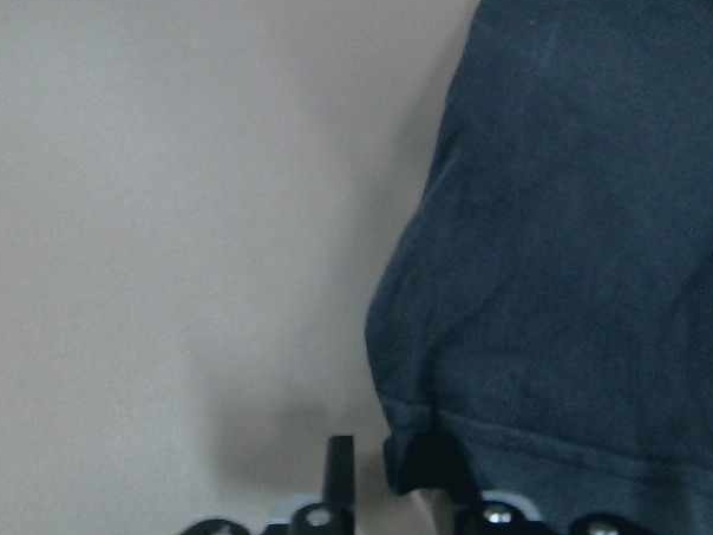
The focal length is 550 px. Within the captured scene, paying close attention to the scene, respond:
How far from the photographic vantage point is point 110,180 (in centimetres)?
17.8

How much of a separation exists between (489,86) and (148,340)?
142 mm

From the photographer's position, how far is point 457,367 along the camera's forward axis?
16.9 centimetres

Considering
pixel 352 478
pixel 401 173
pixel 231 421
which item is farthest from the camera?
pixel 401 173

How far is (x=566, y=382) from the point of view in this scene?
0.575ft

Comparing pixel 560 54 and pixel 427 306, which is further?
pixel 560 54

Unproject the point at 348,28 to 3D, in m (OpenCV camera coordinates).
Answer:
(-0.003, -0.085, 0.197)

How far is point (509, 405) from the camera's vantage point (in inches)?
6.68

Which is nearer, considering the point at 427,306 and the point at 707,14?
the point at 427,306

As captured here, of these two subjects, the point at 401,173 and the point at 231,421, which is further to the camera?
the point at 401,173

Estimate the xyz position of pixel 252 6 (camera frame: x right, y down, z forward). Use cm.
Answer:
(-3.7, -9.3, 19.5)

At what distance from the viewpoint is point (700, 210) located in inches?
7.51

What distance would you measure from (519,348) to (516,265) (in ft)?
0.090

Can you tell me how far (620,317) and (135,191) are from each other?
16.4cm

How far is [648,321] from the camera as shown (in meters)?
0.182

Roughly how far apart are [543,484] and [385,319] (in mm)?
70

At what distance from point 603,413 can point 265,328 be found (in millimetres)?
110

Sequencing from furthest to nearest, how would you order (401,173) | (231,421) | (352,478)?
1. (401,173)
2. (231,421)
3. (352,478)

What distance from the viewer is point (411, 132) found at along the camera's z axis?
19.2cm

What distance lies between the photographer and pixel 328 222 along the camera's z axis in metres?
0.182

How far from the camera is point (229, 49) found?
0.191 metres

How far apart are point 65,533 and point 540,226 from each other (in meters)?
0.174

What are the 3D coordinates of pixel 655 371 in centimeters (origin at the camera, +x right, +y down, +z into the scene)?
(9.7, 3.4, 17.8)
